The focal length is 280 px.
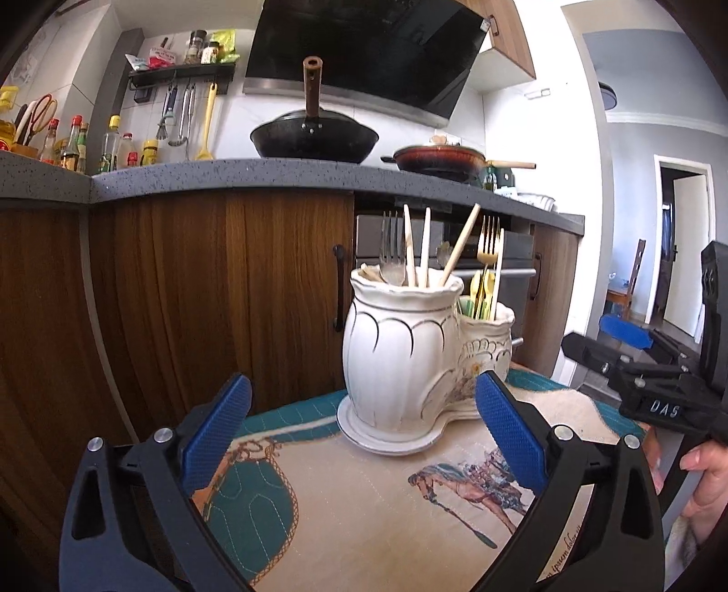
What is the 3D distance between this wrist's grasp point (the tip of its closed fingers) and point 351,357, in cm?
7.3

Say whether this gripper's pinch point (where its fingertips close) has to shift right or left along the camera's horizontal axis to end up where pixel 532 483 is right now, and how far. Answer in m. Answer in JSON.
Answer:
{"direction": "right", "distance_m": 0.051}

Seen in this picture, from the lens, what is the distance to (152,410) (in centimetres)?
38.3

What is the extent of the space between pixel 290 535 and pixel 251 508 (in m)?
0.04

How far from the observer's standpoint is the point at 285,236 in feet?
1.41

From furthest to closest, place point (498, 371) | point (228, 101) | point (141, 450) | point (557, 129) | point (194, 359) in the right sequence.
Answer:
point (557, 129)
point (228, 101)
point (194, 359)
point (498, 371)
point (141, 450)

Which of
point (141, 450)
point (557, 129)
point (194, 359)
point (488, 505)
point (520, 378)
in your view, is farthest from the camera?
point (557, 129)

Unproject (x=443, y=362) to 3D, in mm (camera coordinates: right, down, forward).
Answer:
(59, 45, 189)

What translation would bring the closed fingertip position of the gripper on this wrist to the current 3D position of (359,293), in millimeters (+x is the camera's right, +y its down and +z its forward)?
(0, -38, 67)

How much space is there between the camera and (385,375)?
0.19m

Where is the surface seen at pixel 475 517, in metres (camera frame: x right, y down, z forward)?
(0.085, 0.160, 0.146)

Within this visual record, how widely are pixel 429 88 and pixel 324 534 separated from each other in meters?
1.35

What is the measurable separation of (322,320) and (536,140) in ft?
4.25

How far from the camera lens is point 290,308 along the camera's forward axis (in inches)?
18.19

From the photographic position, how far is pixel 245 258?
410 millimetres

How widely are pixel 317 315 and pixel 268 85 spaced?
0.85 metres

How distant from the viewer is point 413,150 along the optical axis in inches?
31.08

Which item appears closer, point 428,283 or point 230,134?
point 428,283

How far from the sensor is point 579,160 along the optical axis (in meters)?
0.81

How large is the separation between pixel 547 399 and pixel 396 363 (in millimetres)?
248

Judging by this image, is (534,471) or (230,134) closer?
(534,471)

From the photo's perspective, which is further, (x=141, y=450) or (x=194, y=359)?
(x=194, y=359)

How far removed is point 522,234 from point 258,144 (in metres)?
0.78

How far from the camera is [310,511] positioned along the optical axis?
0.512 ft

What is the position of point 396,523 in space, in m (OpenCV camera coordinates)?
(0.026, 0.157, 0.149)

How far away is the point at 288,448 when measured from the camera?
21.5 cm

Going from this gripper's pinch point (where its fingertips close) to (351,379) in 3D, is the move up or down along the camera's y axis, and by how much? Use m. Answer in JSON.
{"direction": "down", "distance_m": 0.026}
